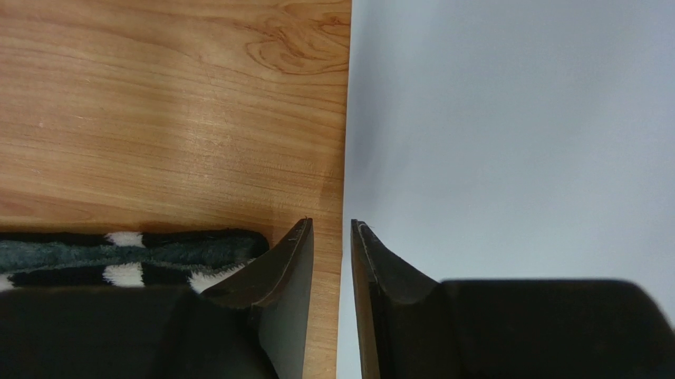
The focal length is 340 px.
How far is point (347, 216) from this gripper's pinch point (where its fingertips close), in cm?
2.4

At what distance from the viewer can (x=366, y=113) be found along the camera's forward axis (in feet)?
0.489

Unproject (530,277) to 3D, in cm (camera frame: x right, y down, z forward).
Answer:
(11.2, 5.0, 19.1)

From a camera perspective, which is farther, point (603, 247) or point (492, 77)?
point (603, 247)

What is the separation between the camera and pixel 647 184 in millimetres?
162

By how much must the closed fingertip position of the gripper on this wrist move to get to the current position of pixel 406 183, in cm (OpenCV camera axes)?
(3.6, -2.0, 1.3)

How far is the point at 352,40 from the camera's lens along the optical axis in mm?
136

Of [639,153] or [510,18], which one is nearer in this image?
[510,18]

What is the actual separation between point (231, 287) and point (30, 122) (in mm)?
142

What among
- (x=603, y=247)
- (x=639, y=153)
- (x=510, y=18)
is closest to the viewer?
(x=510, y=18)

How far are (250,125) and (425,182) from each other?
8.5cm

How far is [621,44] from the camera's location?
0.138 metres

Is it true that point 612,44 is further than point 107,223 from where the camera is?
No

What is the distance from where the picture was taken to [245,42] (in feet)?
0.445

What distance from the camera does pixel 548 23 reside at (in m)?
0.135

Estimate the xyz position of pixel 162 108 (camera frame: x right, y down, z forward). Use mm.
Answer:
(-74, -35, 147)

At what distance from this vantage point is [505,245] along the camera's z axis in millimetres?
177

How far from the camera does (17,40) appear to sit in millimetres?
134

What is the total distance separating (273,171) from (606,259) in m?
0.183

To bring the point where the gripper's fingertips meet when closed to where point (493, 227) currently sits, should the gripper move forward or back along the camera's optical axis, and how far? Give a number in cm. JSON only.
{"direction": "forward", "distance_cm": 2.2}

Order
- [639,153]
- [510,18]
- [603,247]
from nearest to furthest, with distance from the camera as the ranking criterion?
[510,18] → [639,153] → [603,247]

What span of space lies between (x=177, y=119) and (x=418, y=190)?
115 mm

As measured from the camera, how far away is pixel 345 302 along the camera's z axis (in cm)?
19.7

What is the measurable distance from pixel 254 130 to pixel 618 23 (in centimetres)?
15.6

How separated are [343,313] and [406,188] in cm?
8.8

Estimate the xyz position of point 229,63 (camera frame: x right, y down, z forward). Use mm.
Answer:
(-43, -51, 139)

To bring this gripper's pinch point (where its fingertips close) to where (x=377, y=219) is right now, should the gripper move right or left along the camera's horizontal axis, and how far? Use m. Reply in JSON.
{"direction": "right", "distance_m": 0.023}
